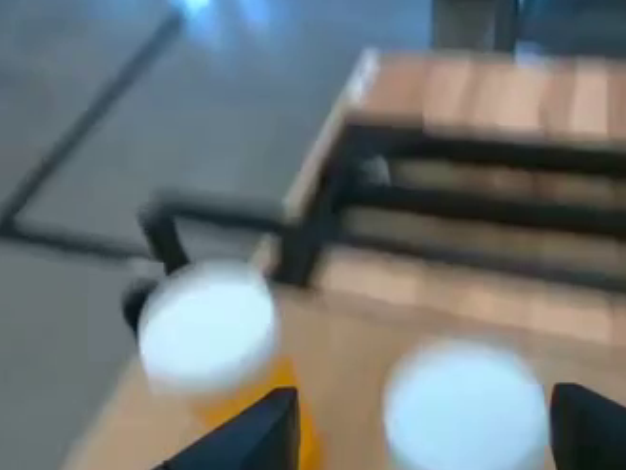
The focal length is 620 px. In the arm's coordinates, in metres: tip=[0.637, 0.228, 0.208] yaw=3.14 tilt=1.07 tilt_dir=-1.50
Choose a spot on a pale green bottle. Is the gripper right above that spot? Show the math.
Pale green bottle: pixel (463, 425)
Going straight down, the gripper lands at: (424, 414)
Offset right in the image ≈ 0.006 m
Offset up in the image ≈ -0.009 m
Image right, in the arm's axes = (cos(yaw), sin(yaw)) = (cos(3.14), sin(3.14)) = (-1.000, 0.002)
Image up, in the arm's axes = (-sin(yaw), cos(yaw)) = (-0.002, -1.000)
Move = offset right * image right + offset up * image up = 0.006 * (-1.000, 0.002) + (-0.009) * (-0.002, -1.000) = (-0.006, 0.009) m
Target = tip + move = (0.637, 0.228) + (-0.006, 0.009) = (0.631, 0.237) m
Length of the move = sqrt((-0.006)^2 + 0.009^2) = 0.011 m
Lined up (within 0.02 m)? 0.011 < 0.02, so yes
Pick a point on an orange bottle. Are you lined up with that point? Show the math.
Orange bottle: pixel (212, 332)
Going straight down, the gripper lands at: (424, 414)
Offset right in the image ≈ -0.036 m
Offset up in the image ≈ 0.011 m
Image right, in the arm's axes = (cos(yaw), sin(yaw)) = (cos(3.14), sin(3.14)) = (-1.000, 0.002)
Image up, in the arm's axes = (-sin(yaw), cos(yaw)) = (-0.002, -1.000)
Move = offset right * image right + offset up * image up = -0.036 * (-1.000, 0.002) + 0.011 * (-0.002, -1.000) = (0.036, -0.011) m
Target = tip + move = (0.637, 0.228) + (0.036, -0.011) = (0.673, 0.217) m
Length of the move = sqrt(0.036^2 + (-0.011)^2) = 0.038 m
Lined up (within 0.02 m)? 0.038 >= 0.02, so no
